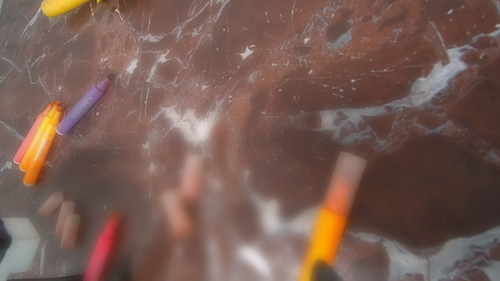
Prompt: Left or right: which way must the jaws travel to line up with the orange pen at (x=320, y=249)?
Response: Right

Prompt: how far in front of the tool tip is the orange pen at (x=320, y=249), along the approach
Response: 1.8 inches

